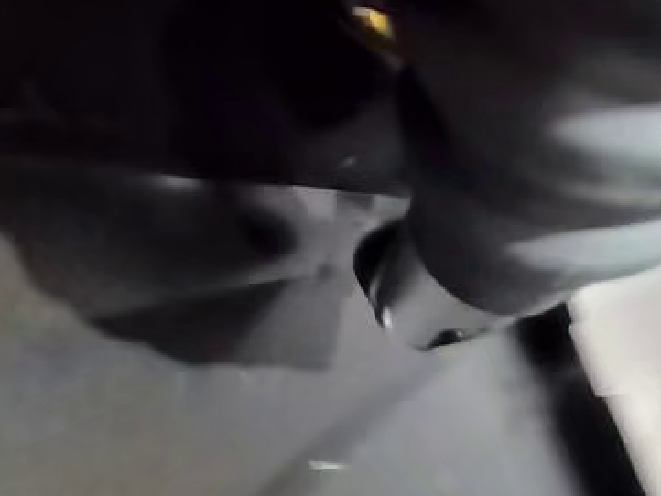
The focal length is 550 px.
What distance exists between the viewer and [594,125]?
0.196 ft

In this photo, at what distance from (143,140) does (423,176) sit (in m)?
0.084

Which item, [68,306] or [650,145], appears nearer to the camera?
[650,145]

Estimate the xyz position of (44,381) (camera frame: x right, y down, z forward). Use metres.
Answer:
(-0.054, 0.026, 0.108)

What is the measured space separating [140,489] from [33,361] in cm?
3.4

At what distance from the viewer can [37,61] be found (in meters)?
0.125

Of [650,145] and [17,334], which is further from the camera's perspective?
[17,334]

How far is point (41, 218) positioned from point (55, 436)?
0.152 ft

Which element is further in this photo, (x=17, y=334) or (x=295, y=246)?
(x=295, y=246)

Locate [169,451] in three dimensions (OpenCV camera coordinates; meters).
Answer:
(-0.036, 0.046, 0.123)

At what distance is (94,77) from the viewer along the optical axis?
133 millimetres

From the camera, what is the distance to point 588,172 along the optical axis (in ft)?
0.209

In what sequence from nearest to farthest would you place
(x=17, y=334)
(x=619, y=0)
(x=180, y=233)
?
(x=619, y=0)
(x=17, y=334)
(x=180, y=233)

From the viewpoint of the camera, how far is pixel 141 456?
0.388ft

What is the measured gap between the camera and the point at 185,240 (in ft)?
0.480

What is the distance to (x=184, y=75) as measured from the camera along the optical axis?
14.4 centimetres

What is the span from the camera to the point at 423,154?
0.081m

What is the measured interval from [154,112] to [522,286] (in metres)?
0.098

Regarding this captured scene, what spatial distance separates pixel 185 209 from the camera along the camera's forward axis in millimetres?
151

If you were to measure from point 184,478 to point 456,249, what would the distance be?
3.26 inches

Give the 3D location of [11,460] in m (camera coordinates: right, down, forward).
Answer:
(-0.055, 0.037, 0.097)

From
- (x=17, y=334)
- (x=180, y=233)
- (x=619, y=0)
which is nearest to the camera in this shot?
(x=619, y=0)
